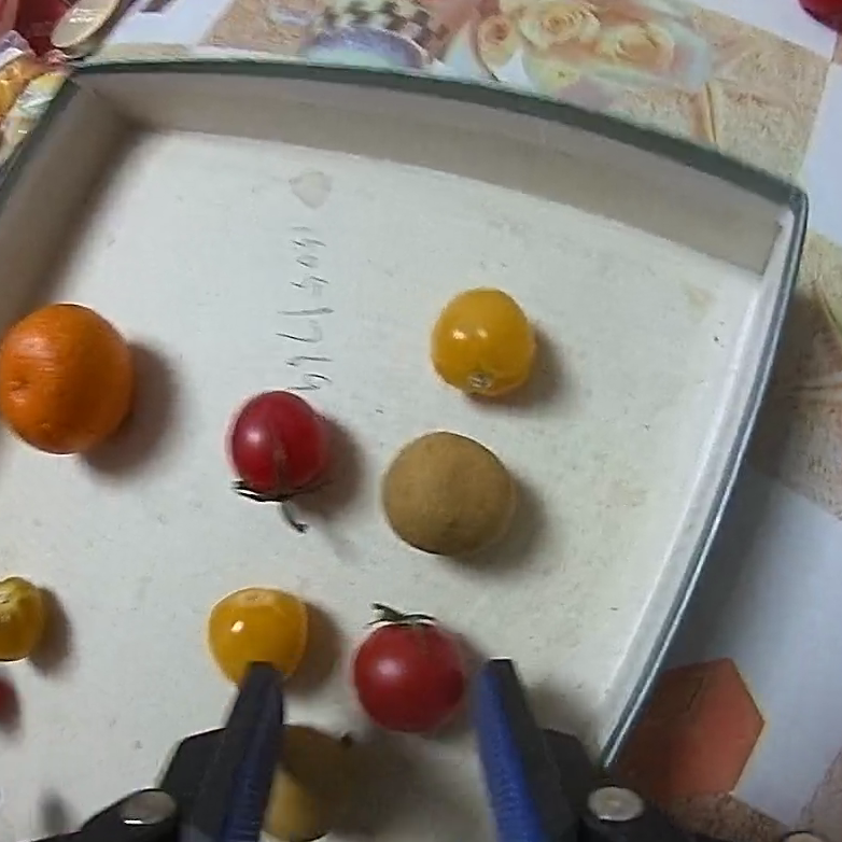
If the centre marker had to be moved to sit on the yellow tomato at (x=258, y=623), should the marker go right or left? left
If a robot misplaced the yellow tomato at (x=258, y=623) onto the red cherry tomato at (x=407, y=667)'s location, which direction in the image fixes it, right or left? left
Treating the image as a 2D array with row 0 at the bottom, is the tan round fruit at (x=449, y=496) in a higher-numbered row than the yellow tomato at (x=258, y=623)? yes
